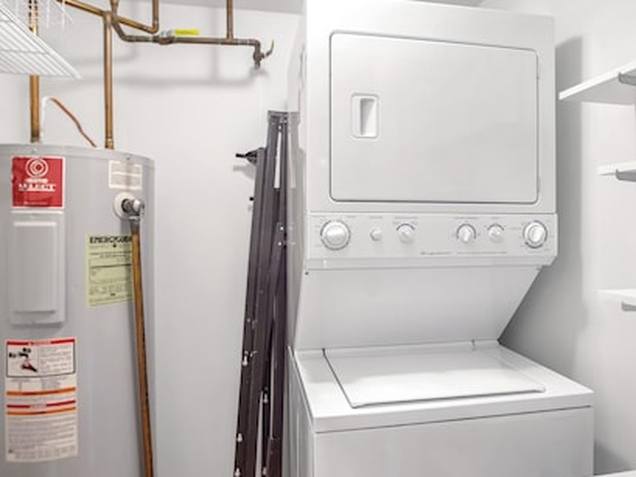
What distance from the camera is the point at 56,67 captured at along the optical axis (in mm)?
1614

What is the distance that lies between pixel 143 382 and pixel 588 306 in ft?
5.41

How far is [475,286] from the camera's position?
1607 mm

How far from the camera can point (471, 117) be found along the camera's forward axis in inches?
58.3

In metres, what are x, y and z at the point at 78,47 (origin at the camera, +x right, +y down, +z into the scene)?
(-1.09, -0.87, 2.23)

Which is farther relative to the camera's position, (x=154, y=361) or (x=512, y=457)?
(x=154, y=361)

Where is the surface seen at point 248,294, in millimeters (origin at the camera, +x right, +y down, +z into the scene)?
(-310, 259, 2067)

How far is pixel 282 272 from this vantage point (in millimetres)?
1939

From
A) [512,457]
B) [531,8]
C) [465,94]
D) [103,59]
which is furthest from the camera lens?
[103,59]

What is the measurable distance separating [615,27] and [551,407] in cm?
123

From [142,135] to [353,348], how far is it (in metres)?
1.42

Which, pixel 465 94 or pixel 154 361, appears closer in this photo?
pixel 465 94

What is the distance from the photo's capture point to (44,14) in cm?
213

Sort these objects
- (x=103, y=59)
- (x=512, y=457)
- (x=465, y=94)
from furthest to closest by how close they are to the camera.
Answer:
(x=103, y=59)
(x=465, y=94)
(x=512, y=457)

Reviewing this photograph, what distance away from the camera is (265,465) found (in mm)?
1896

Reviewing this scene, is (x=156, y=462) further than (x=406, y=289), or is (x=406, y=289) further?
(x=156, y=462)

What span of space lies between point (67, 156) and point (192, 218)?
28.7 inches

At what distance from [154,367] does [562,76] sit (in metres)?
2.05

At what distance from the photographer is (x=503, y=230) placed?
58.1 inches

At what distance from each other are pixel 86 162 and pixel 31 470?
3.45 ft

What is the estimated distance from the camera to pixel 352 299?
158 cm

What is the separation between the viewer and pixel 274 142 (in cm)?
201

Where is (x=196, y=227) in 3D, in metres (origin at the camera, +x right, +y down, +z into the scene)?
(-0.58, -0.05, 2.27)
